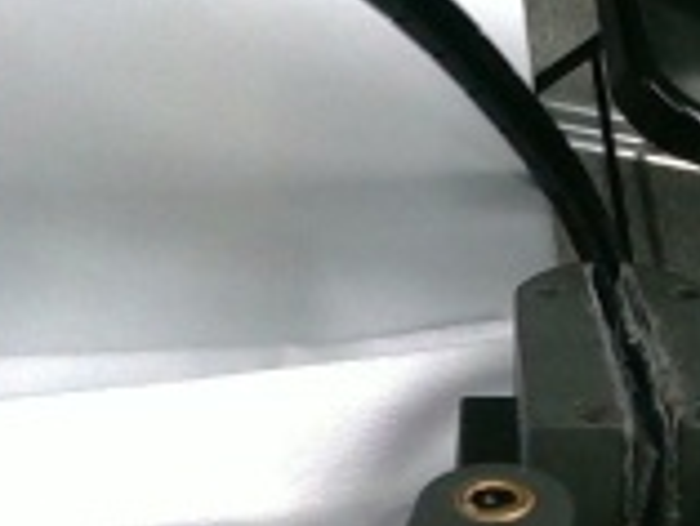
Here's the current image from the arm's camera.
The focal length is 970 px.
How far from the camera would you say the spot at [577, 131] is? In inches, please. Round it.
50 inches
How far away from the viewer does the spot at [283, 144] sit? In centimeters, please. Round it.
20 centimeters
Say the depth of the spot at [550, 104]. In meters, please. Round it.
1.28 meters
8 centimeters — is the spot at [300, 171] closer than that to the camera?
No
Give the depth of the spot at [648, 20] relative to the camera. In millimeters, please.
726 millimeters
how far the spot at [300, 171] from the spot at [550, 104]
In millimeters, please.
1134 millimeters
